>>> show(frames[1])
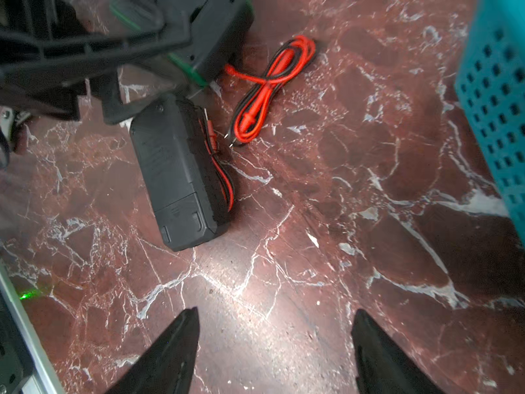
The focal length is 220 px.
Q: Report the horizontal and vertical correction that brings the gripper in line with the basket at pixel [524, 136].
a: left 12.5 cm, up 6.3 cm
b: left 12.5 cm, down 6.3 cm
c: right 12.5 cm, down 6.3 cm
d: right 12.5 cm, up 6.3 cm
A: d: right 12.5 cm, up 6.3 cm
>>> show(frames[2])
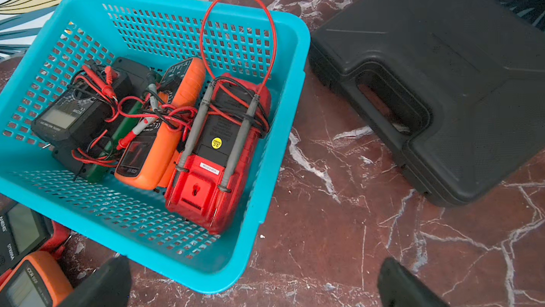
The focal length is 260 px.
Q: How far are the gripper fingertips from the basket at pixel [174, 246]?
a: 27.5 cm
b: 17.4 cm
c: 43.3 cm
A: b: 17.4 cm
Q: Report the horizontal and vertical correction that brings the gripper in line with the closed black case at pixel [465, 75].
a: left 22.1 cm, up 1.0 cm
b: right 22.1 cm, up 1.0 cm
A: b: right 22.1 cm, up 1.0 cm
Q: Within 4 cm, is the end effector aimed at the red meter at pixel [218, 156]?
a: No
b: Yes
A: a: No
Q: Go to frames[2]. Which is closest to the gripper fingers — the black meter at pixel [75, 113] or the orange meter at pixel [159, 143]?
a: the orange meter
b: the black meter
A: a: the orange meter
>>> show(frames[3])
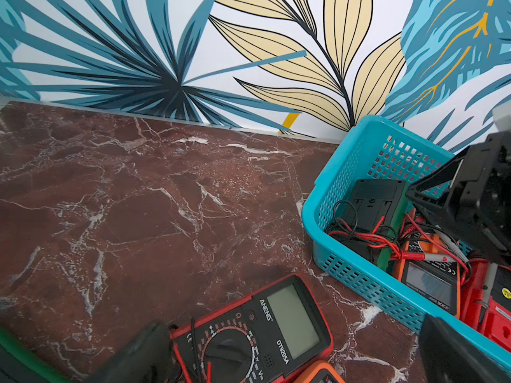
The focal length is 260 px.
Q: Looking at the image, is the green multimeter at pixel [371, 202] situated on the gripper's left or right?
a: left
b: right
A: b: right
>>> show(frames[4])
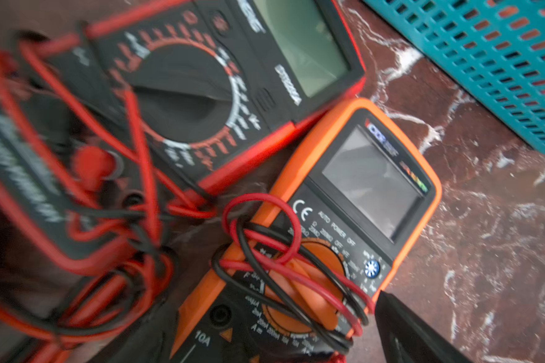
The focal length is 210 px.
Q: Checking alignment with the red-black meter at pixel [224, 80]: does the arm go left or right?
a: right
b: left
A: b: left
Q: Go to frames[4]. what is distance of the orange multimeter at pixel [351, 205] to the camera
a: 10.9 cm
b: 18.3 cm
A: a: 10.9 cm
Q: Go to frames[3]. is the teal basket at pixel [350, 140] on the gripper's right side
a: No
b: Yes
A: b: Yes
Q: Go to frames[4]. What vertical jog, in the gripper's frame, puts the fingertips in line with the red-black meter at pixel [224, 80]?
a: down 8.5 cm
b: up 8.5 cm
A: b: up 8.5 cm
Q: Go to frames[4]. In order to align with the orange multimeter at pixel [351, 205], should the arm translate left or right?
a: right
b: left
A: a: right
